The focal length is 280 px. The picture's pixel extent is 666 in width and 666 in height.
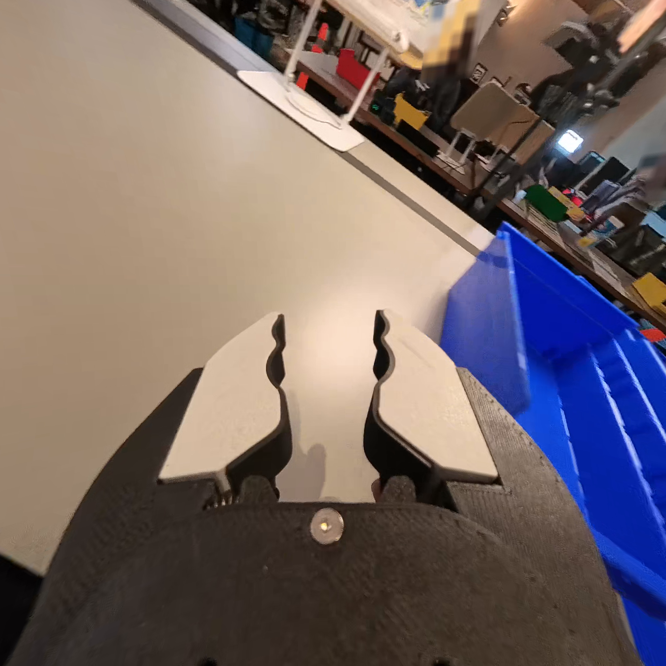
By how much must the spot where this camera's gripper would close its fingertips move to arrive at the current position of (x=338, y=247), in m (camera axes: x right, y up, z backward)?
(0.007, 0.093, -0.188)

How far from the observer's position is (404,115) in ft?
5.214

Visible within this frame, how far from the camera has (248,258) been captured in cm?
25.6

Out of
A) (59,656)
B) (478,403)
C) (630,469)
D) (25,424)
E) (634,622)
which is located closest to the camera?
(59,656)

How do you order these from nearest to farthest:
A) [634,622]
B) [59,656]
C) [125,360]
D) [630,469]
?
[59,656] → [125,360] → [634,622] → [630,469]

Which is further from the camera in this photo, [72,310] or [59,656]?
[72,310]

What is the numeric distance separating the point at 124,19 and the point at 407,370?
656 millimetres

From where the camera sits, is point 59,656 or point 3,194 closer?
point 59,656

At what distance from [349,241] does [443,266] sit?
175mm

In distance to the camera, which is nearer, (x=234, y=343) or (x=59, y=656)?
(x=59, y=656)

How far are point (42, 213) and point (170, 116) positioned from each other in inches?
8.60

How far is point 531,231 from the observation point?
151.9 centimetres

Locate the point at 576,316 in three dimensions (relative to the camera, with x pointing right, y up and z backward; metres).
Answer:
(0.316, 0.021, -0.363)

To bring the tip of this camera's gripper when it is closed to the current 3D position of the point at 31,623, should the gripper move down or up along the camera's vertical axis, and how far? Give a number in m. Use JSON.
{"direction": "down", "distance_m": 0.053}

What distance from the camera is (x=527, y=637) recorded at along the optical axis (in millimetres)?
38

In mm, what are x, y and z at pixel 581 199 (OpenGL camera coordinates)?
(2855, 1532, -3210)

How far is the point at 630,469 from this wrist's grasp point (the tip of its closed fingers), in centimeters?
32.8

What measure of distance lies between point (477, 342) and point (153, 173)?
0.329 m

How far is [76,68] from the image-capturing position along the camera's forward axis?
0.296m

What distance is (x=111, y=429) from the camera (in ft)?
0.472

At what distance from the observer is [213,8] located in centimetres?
318.5

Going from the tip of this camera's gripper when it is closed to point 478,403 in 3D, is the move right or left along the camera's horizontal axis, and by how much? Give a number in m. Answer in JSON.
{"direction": "right", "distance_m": 0.042}

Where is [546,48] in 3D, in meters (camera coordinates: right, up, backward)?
(3.093, 4.124, -4.049)

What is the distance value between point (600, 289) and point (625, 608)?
2.037 metres

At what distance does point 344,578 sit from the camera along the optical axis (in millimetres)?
44

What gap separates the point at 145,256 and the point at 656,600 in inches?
16.71

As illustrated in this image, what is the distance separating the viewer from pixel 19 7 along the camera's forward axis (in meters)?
0.309
